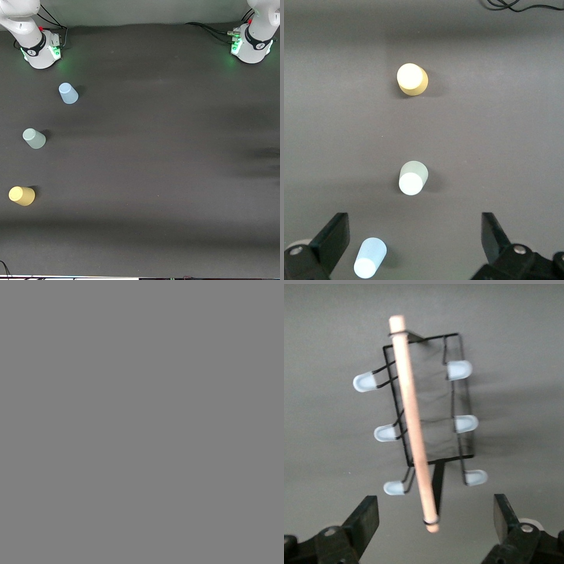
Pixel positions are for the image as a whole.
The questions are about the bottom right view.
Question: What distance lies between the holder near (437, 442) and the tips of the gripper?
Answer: Around 27.7 cm to the holder near (437, 442).

